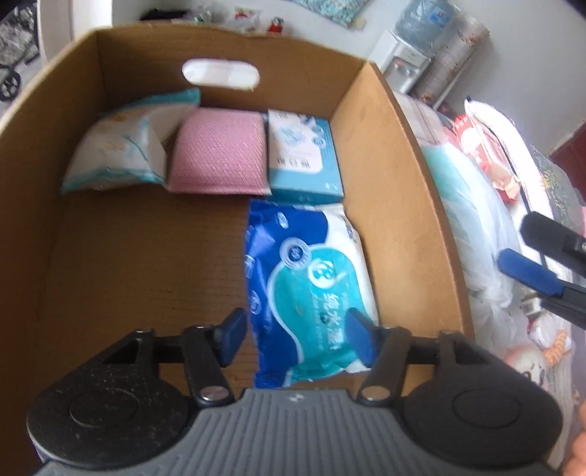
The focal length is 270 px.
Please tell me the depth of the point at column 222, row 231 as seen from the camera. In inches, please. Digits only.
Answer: 9.2
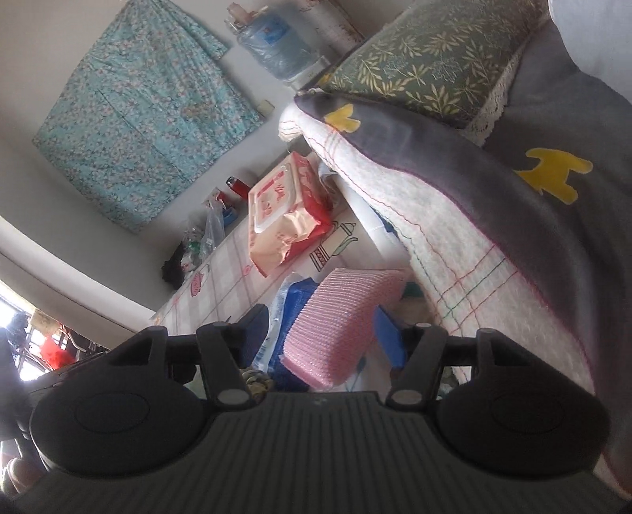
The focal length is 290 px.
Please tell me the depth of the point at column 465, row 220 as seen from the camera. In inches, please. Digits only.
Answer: 6.7
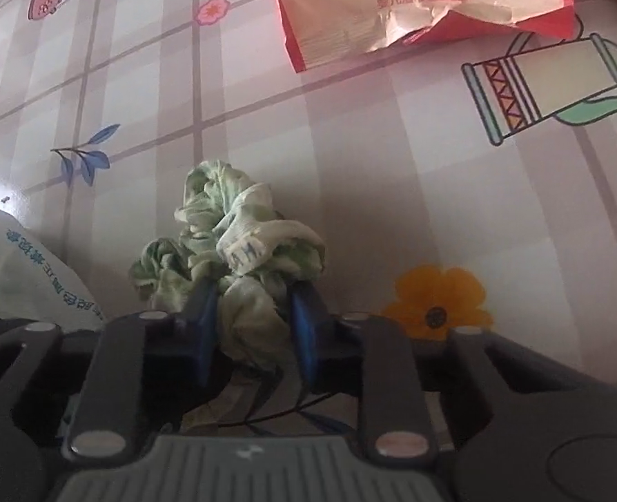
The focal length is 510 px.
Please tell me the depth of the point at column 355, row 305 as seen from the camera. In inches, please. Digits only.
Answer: 6.9
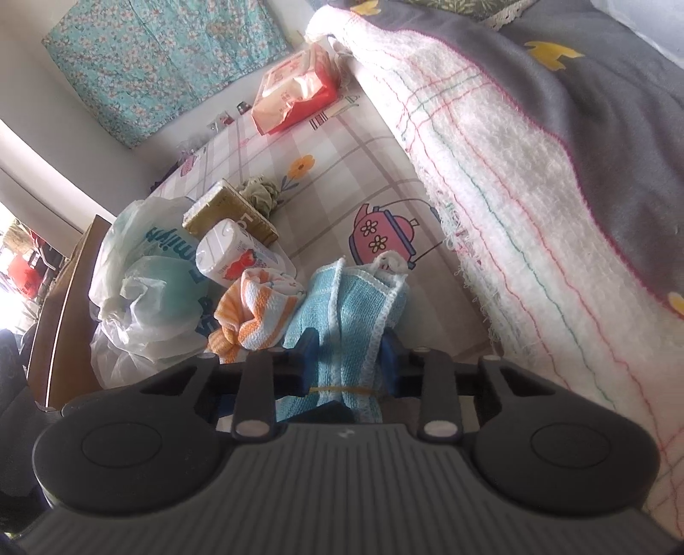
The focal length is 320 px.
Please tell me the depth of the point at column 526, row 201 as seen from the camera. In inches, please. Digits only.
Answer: 5.5
